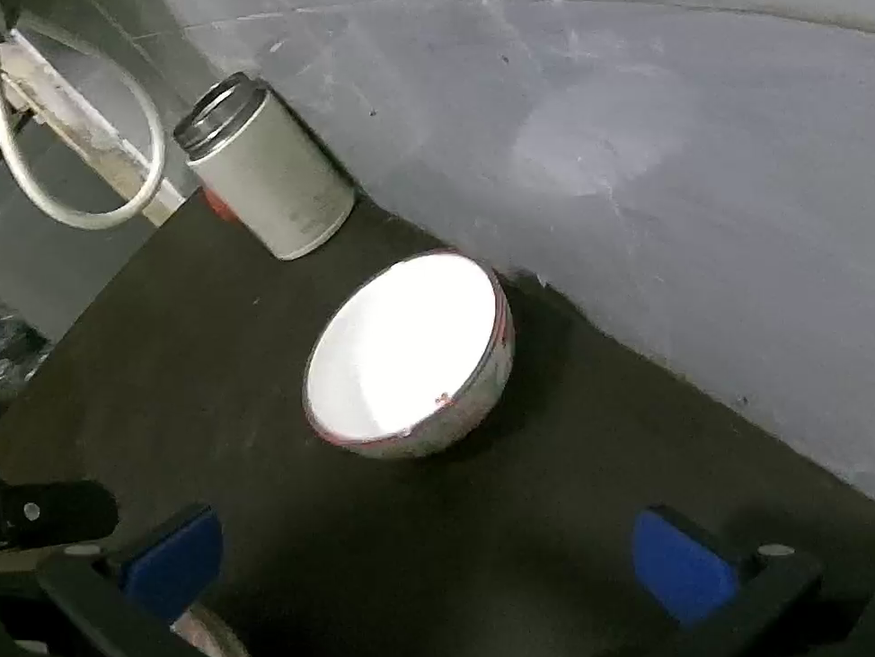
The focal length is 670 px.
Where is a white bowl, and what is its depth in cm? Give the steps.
Pixel: (411, 361)
Edges: (365, 455), (464, 256)
Size in the image = √((464 − 365)² + (455 − 256)²) = 222 px
Actual size ≈ 7.7 cm
Distance from the camera = focal length × actual size ÷ size in the image = 670 × 7.7 ÷ 222 = 23.2 cm
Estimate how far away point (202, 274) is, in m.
0.46
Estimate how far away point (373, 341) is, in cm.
24.2
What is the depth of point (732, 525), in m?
0.17
